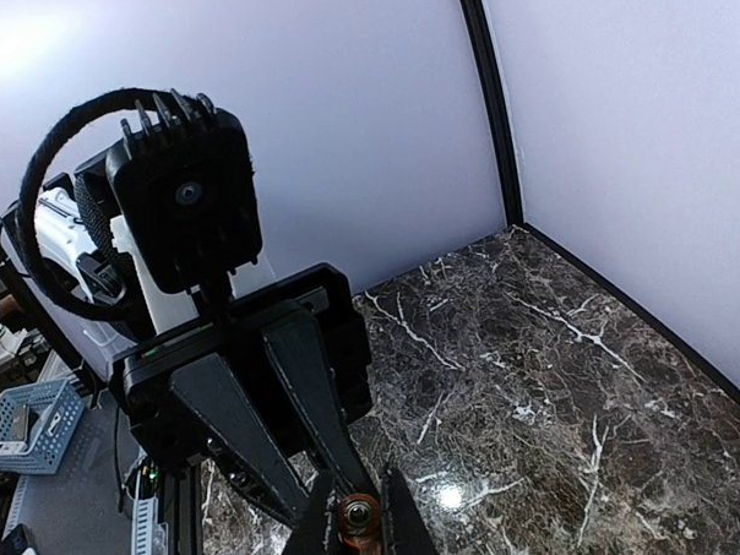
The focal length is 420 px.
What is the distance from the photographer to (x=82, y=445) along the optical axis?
0.66 meters

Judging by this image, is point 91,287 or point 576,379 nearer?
point 91,287

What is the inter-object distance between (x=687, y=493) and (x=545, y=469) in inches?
6.93

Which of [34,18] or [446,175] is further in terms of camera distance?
[446,175]

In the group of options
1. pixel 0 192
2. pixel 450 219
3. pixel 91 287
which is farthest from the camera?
pixel 450 219

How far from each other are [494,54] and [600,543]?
785 mm

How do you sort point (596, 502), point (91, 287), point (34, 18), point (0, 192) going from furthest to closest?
point (0, 192)
point (34, 18)
point (596, 502)
point (91, 287)

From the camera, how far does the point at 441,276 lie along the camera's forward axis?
787mm

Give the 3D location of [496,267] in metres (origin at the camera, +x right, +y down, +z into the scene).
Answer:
(0.236, -0.018, 0.757)

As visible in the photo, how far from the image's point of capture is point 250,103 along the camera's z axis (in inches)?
25.18

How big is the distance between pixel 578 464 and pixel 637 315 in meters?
0.27

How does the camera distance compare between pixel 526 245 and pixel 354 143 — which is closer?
pixel 354 143

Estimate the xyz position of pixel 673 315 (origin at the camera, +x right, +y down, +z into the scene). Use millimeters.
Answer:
(453, 57, 514)

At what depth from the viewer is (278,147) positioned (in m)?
0.69

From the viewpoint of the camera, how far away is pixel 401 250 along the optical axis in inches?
33.88

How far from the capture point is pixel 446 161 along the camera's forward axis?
80.4 cm

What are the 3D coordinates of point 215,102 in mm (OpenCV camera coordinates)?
(-254, -289, 619)

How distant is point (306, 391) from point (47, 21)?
0.75m

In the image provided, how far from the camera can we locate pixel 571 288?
64.9 cm

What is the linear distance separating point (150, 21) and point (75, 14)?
13.5cm

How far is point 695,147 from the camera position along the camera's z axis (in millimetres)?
374

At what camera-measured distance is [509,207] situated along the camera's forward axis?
0.88 meters

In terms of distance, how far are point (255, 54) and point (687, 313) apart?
0.77 metres
